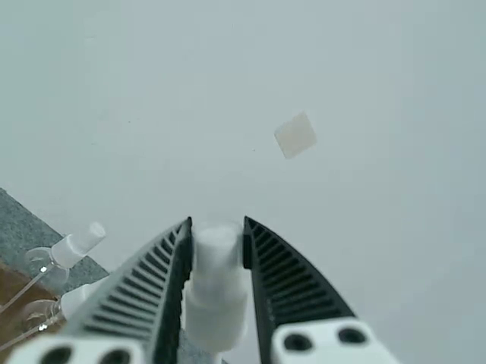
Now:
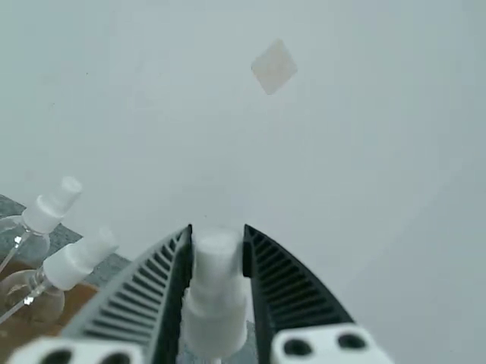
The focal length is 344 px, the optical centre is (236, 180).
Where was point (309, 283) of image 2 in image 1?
on the gripper
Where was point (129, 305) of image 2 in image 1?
on the gripper
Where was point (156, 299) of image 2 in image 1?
on the gripper
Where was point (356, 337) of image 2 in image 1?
on the gripper
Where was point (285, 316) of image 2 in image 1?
on the gripper
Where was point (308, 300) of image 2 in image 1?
on the gripper
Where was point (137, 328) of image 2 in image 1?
on the gripper
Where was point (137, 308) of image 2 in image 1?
on the gripper
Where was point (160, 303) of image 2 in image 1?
on the gripper
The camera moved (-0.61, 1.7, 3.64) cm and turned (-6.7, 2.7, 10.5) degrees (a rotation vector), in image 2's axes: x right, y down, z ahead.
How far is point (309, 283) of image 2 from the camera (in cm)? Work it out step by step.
In image 1: it moves with the camera, so can't triangulate
Depth by eye ≈ 9.3 cm
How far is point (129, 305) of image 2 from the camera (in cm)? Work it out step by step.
In image 1: it moves with the camera, so can't triangulate
Depth by eye ≈ 8.4 cm
